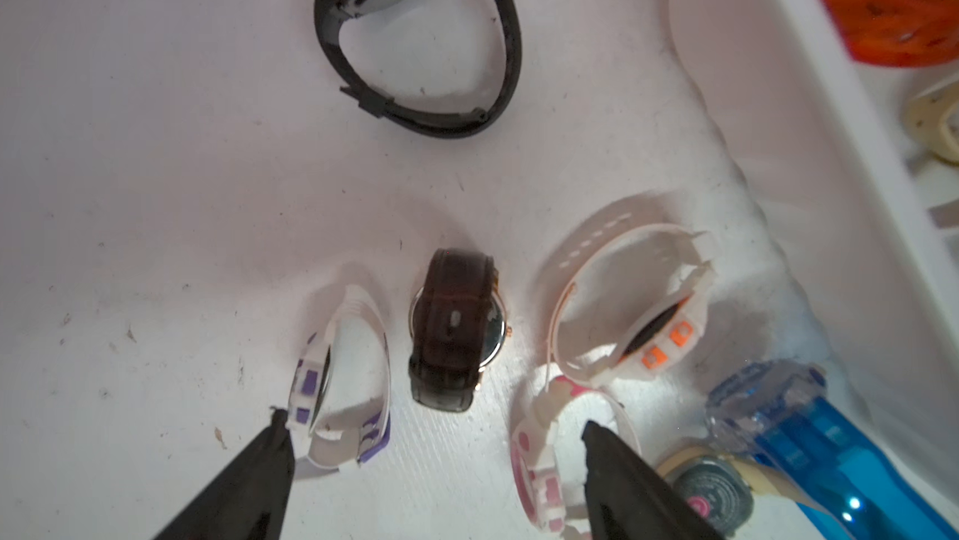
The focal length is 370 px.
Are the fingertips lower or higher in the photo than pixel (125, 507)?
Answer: Higher
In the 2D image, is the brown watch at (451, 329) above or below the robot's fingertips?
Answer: Above
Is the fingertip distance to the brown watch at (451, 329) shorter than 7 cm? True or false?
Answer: True
